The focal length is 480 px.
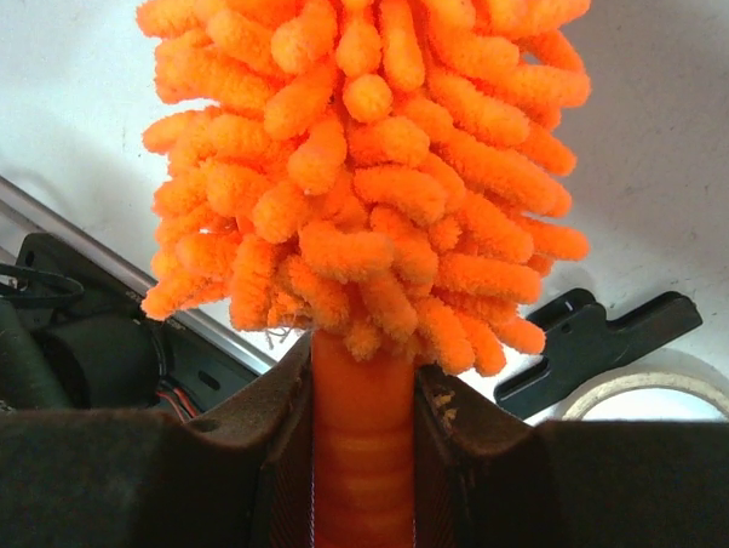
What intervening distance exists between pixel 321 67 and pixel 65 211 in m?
0.288

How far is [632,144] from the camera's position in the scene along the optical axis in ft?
0.707

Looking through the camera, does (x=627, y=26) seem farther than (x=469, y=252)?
Yes

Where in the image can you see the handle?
(363, 450)

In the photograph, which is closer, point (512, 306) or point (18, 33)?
point (512, 306)

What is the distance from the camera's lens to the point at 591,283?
22.8 cm

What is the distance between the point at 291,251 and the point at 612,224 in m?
0.183

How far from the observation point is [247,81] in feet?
0.288

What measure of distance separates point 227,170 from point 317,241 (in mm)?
20

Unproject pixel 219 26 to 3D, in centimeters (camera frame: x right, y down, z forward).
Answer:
(-2.5, -4.3, 8.4)

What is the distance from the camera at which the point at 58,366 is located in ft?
0.782

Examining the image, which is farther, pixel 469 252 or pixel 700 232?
pixel 700 232

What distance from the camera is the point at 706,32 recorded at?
203mm

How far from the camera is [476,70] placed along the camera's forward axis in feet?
0.293

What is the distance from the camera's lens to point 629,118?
215 mm

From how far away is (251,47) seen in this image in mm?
85

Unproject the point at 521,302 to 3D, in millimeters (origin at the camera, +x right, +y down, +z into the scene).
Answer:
(33, 6, 101)
